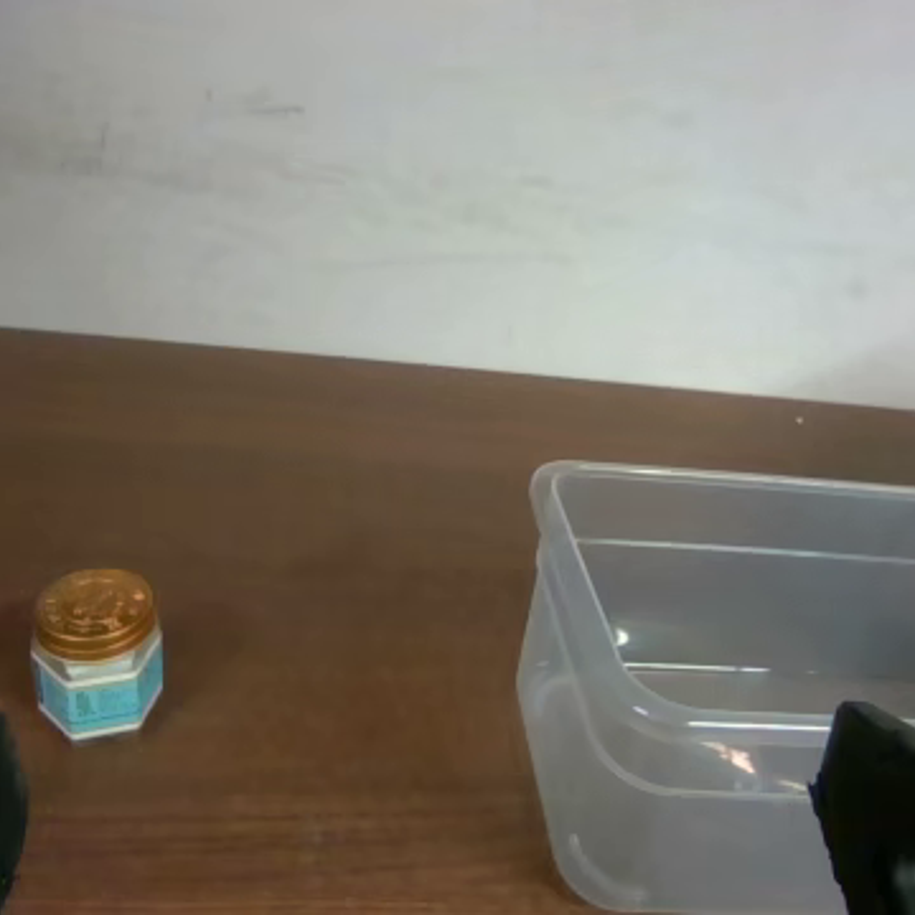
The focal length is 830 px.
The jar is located 21.3 cm from the end effector's fingertips.
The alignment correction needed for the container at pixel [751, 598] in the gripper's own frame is 13.7 cm right and 13.5 cm down.
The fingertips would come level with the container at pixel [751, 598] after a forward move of 21.8 cm.
